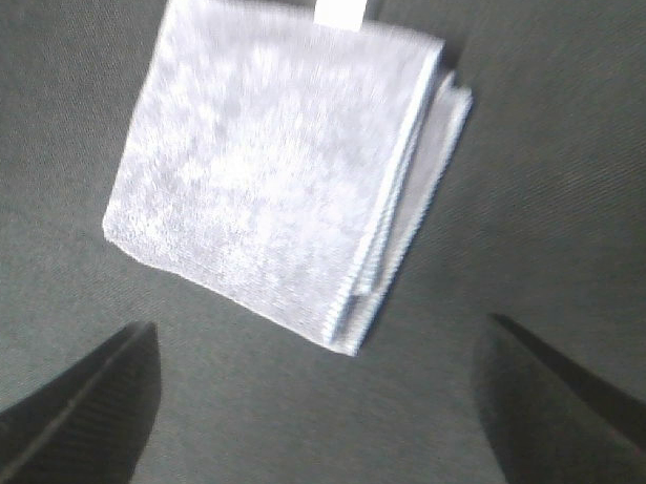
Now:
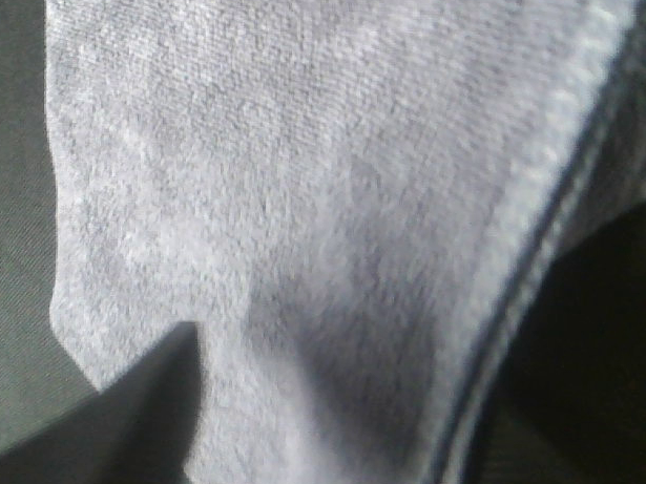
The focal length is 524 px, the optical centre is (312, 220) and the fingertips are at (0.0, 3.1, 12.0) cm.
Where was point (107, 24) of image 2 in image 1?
[204, 54]
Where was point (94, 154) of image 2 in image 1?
[171, 120]
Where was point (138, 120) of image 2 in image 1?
[213, 102]
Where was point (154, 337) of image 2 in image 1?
[201, 219]
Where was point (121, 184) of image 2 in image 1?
[187, 136]
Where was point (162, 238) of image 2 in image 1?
[213, 163]
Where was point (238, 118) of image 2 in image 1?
[279, 101]
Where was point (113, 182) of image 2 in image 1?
[182, 135]
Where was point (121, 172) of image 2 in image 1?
[189, 130]
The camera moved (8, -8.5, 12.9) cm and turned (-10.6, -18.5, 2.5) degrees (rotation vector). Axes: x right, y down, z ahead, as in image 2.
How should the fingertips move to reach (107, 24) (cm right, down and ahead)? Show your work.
In image 1: (204, 54)
Lens distortion: small
Corrected for the turn = (204, 54) rotated by (10.6, 18.5, -2.5) degrees = (364, -56)
Shift in x = 364 - 107 = 257 px
Pixels from centre = 364 - 312 = 52 px
Depth = (focal length · move right - pixels from centre · move ahead) / shift = (524 · 8 - 52 · 12.9) / 257 = (4192 - 670.8) / 257 = 3521.2 / 257 = 13.7 cm
Right of the camera = (x - centre x) · depth / focal length = (107 - 312) · 13.7 / 524 = -5.4 cm
Down from the camera = (y - centre y) · depth / focal length = (24 - 220) · 13.7 / 524 = -5.1 cm
From the fingertips = (right, down, depth) - fingertips = (-5.4, -5.1, 13.7) - (0.0, 3.1, 12.0) = (-5.4, -8.2, 1.7) cm
Between the fingers? no
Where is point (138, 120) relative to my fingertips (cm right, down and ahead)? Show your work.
In image 1: (213, 102)
Lens distortion: small
Corrected for the turn = (213, 102) rotated by (10.6, 18.5, -2.5) degrees = (376, -3)
Shift in x = 376 - 138 = 238 px
Pixels from centre = 376 - 312 = 64 px
Depth = (focal length · move right - pixels from centre · move ahead) / shift = (524 · 8 - 64 · 12.9) / 238 = (4192 - 825.6) / 238 = 3366.4 / 238 = 14.1 cm
Right of the camera = (x - centre x) · depth / focal length = (138 - 312) · 14.1 / 524 = -4.7 cm
Down from the camera = (y - centre y) · depth / focal length = (120 - 220) · 14.1 / 524 = -2.7 cm
From the fingertips = (right, down, depth) - fingertips = (-4.7, -2.7, 14.1) - (0.0, 3.1, 12.0) = (-4.7, -5.8, 2.1) cm
Between the fingers? no
